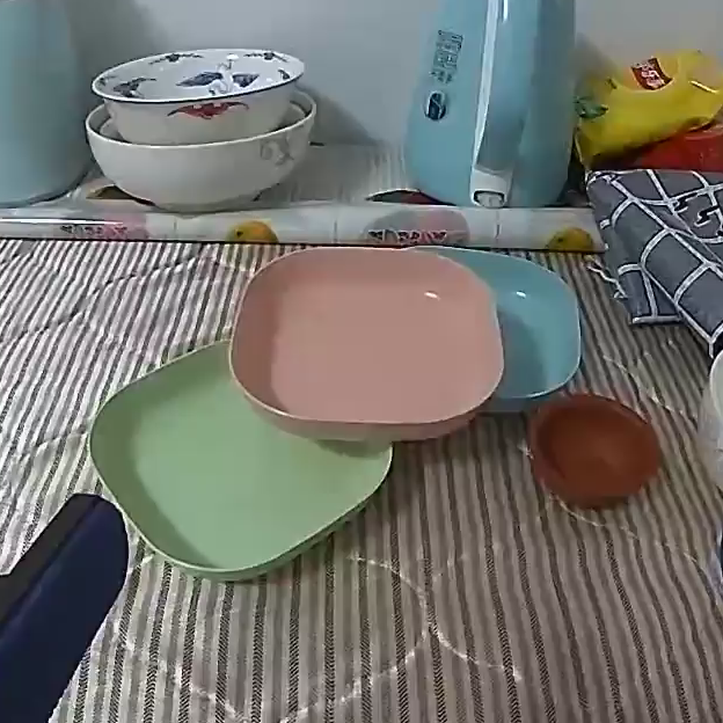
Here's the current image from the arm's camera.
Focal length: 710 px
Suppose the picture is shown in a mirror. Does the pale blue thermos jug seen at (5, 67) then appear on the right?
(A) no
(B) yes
(B)

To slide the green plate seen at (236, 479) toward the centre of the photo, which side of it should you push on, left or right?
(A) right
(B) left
(B)

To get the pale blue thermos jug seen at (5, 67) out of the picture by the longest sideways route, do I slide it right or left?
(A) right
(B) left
(A)

